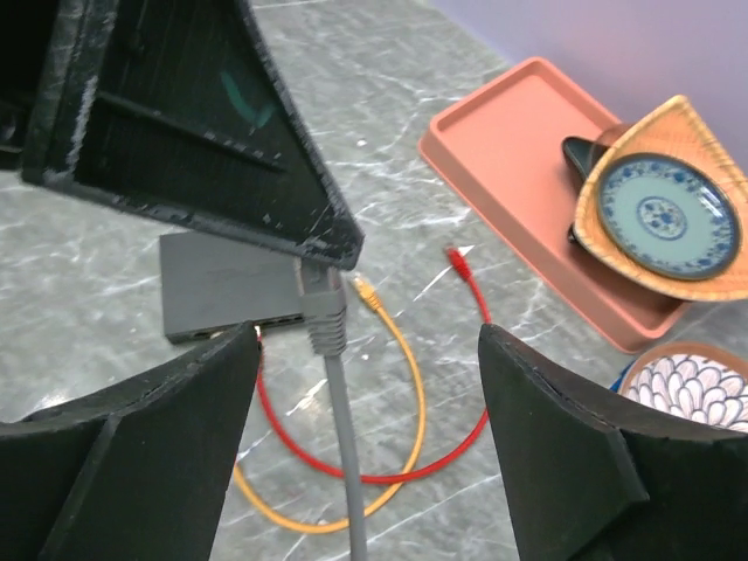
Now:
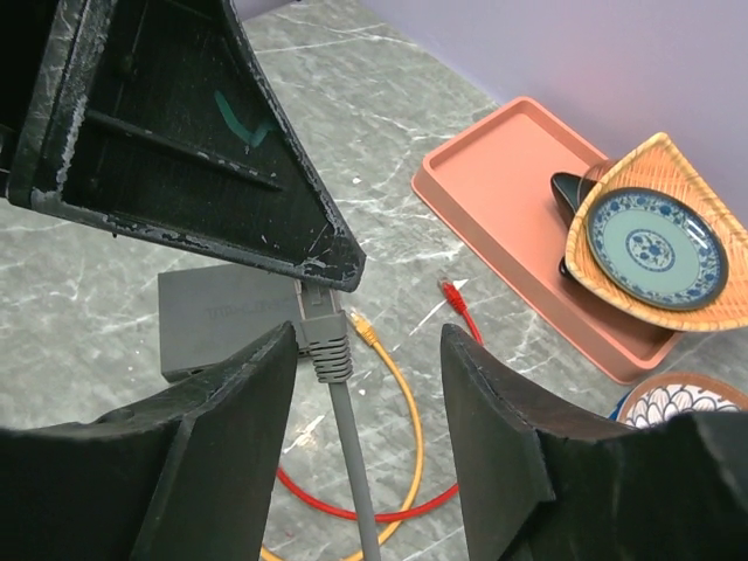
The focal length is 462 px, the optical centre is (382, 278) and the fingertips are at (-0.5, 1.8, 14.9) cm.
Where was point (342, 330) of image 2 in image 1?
[339, 306]
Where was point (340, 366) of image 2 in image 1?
[336, 340]
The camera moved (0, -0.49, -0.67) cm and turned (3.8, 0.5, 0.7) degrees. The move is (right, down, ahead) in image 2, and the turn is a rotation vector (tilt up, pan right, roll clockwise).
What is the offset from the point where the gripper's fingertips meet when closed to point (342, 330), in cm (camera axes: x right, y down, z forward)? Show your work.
Match in image 1: (339, 306)
Lens distortion: small
Corrected for the turn = (339, 306) rotated by (-3.8, -0.5, -0.7) degrees = (335, 338)
Disparity in y = 338 - 330 = 8 px, too small to triangulate
Estimated depth ≈ 14.6 cm
Right of the camera = (x - centre x) * depth / focal length = (342 - 382) * 14.6 / 462 = -1.3 cm
Down from the camera = (y - centre y) * depth / focal length = (330 - 278) * 14.6 / 462 = 1.6 cm
Offset = (right, down, depth) - fingertips = (-1.3, 1.6, 14.6) - (-0.5, 1.8, 14.9) = (-0.8, -0.2, -0.3) cm
Between the fingers? yes
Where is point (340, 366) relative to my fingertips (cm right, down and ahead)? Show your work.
Match in image 1: (336, 340)
Lens distortion: small
Corrected for the turn = (336, 340) rotated by (-3.8, -0.5, -0.7) degrees = (332, 372)
Disparity in x = 332 - 340 = -8 px, too small to triangulate
Estimated depth ≈ 14.8 cm
Right of the camera = (x - centre x) * depth / focal length = (340 - 382) * 14.8 / 462 = -1.3 cm
Down from the camera = (y - centre y) * depth / focal length = (366 - 278) * 14.8 / 462 = 2.8 cm
Offset = (right, down, depth) - fingertips = (-1.3, 2.8, 14.8) - (-0.5, 1.8, 14.9) = (-0.8, 1.0, -0.1) cm
Between the fingers? yes
